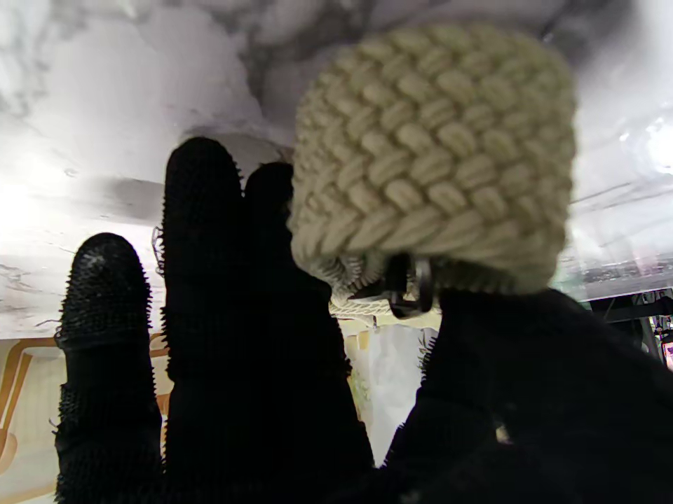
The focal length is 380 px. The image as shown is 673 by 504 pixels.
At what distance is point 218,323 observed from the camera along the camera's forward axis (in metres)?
0.072

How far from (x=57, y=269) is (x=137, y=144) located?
118 millimetres

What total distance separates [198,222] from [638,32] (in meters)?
0.088

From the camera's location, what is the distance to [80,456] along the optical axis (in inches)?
3.29

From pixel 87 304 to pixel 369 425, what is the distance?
1.224 metres

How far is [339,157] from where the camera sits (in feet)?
0.198

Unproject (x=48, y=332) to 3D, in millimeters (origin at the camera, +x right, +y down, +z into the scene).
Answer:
(-277, 77, 346)

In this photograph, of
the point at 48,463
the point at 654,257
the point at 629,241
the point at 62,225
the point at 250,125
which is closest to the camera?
the point at 250,125

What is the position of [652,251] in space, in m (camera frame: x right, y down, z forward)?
(0.247, 0.000, 0.318)

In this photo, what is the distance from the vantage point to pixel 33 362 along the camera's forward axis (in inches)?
18.69

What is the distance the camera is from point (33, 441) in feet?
1.465

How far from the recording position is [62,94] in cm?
6.4

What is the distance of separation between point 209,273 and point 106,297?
0.038 meters

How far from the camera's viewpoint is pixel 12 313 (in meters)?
0.243

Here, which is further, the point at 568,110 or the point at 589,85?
the point at 589,85

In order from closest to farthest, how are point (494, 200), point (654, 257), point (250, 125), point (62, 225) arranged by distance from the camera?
point (494, 200)
point (250, 125)
point (62, 225)
point (654, 257)

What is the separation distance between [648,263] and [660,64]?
0.389 m

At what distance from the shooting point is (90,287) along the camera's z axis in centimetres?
9.0

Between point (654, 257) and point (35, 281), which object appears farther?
point (654, 257)

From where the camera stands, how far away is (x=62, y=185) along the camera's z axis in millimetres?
94

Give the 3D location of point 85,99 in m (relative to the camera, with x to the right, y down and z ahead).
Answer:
(-0.046, -0.028, 0.066)

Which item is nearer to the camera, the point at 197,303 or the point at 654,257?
the point at 197,303

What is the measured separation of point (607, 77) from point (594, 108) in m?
0.013
